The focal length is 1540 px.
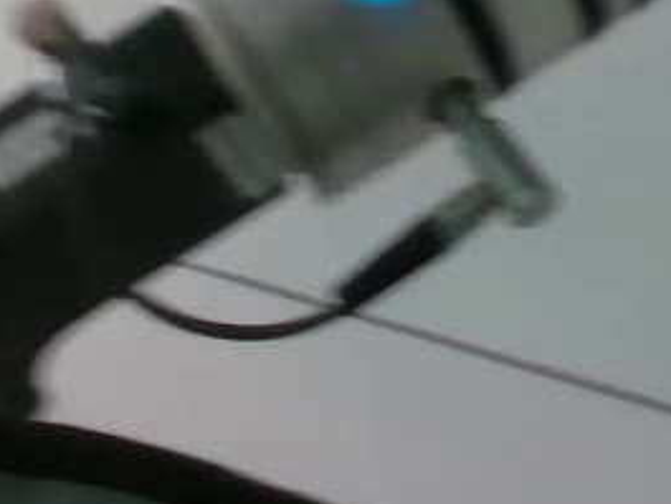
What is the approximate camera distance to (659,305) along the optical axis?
65.0 cm

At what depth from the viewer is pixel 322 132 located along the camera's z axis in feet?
1.062

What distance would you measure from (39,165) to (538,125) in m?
0.454

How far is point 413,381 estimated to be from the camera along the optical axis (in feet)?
2.135

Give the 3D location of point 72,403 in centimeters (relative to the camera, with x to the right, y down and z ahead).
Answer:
(-11.0, 6.4, 67.6)

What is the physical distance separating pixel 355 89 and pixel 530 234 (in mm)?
384

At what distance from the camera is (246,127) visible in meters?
0.324

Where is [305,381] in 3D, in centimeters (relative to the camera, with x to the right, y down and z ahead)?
(-1.3, 5.5, 66.3)

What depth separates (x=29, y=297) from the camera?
0.338 metres

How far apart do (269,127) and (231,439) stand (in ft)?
1.119

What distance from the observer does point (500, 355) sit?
64.9cm

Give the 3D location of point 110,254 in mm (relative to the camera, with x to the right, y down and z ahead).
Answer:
(-48, 0, 336)

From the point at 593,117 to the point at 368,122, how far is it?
0.438 m

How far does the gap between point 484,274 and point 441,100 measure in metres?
0.363

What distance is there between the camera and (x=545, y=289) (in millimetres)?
669

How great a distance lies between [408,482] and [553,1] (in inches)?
12.91

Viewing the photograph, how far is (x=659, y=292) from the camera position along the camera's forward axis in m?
0.654

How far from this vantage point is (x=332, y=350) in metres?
0.672
